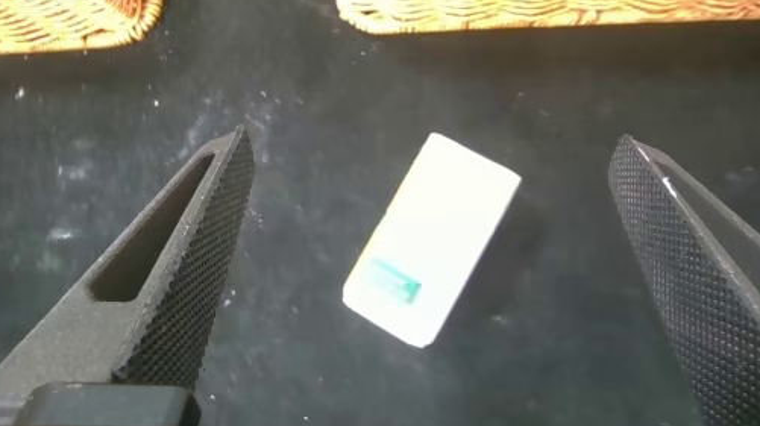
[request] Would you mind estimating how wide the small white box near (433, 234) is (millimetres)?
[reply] 41 millimetres
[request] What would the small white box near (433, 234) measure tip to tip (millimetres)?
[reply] 80 millimetres
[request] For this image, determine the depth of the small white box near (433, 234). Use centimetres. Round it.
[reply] 20 centimetres
